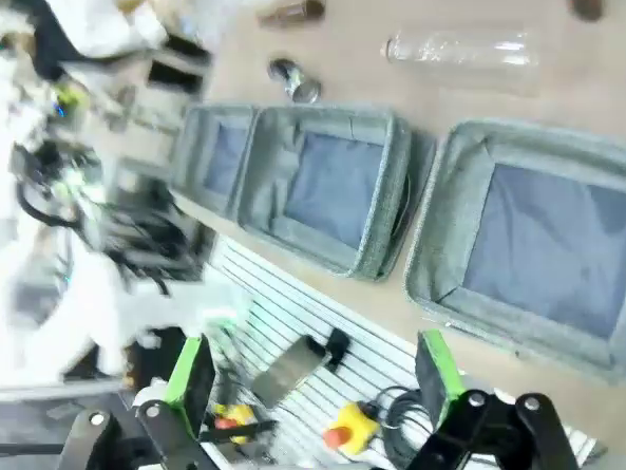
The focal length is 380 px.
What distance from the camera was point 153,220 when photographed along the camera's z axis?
237.1cm

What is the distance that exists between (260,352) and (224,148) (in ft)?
1.64

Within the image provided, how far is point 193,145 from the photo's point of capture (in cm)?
88.4

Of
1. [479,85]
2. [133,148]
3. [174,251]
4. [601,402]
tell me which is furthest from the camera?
[174,251]

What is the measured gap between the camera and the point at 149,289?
2.801 ft

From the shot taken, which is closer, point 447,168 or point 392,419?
point 447,168

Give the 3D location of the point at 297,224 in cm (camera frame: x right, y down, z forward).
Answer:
(-2.7, -1.8, 65.2)

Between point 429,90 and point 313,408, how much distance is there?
2.147 ft

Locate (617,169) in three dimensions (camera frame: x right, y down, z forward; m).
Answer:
(0.317, -0.070, 0.303)

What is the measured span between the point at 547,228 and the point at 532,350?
5.77 inches

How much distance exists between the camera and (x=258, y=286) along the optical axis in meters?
0.93

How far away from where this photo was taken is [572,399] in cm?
32.5

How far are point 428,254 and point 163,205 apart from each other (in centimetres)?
249.6

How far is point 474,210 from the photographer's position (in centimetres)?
44.1

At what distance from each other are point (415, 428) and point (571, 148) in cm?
49.6

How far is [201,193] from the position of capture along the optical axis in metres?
0.89

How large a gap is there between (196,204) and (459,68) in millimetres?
617

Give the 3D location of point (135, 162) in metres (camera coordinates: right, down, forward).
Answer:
(-1.023, -0.426, 2.017)

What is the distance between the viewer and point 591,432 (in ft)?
0.98

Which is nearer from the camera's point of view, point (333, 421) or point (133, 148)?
point (333, 421)

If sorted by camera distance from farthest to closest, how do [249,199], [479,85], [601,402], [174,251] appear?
[174,251]
[249,199]
[479,85]
[601,402]

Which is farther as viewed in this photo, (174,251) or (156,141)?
(174,251)

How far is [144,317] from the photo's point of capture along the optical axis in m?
0.83
